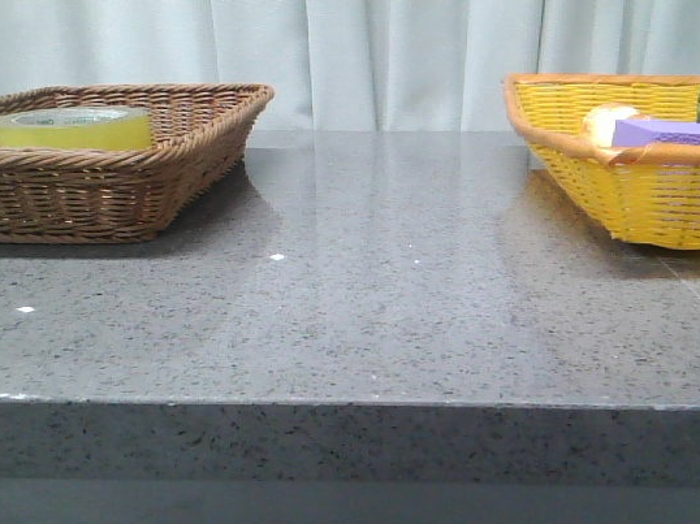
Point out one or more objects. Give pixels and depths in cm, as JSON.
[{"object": "yellow packing tape roll", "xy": [65, 128], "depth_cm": 52.5}, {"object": "round bread roll", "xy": [599, 125], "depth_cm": 58.6}, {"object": "white curtain", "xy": [327, 65], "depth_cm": 79.8}, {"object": "brown wicker basket", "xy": [22, 195], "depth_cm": 38.1}]
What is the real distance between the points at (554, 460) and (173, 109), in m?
0.572
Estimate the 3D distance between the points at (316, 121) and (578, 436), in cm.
67.6
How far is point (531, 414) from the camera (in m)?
0.250
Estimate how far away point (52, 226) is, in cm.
40.1
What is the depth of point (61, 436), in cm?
25.9
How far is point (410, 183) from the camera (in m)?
0.858
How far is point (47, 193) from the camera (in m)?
0.376
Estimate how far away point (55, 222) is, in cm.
40.0
